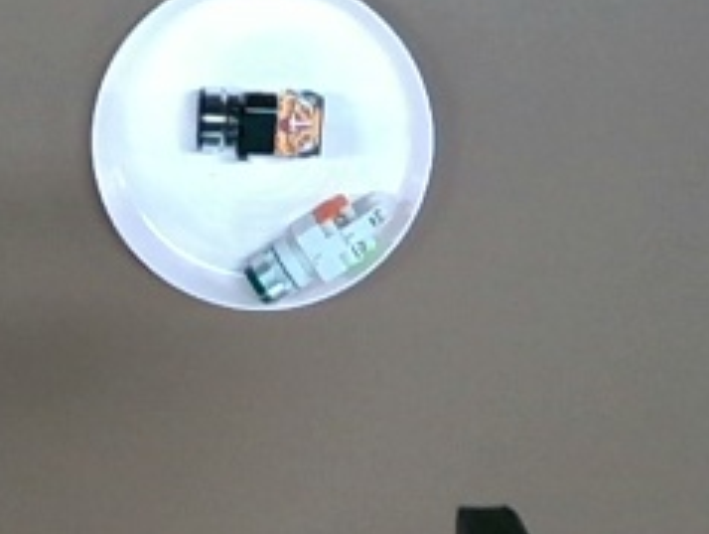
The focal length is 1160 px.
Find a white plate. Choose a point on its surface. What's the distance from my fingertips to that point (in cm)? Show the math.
Where the fingertips would meet: pixel (115, 532), depth: about 16.4 cm
White plate: pixel (189, 210), depth: about 64.5 cm
Forward = object depth - fingertip depth = 64.5 - 16.4 = 48.1 cm
Right of the fingertips: about 0.9 cm
Down from the fingertips: about -0.5 cm
Distance = sqrt(forward^2 + right^2 + down^2) = sqrt(48.1^2 + 0.9^2 + (-0.5)^2) = 48.1 cm
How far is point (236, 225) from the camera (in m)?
0.65
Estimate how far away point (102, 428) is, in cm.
66.1
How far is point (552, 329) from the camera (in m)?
0.65
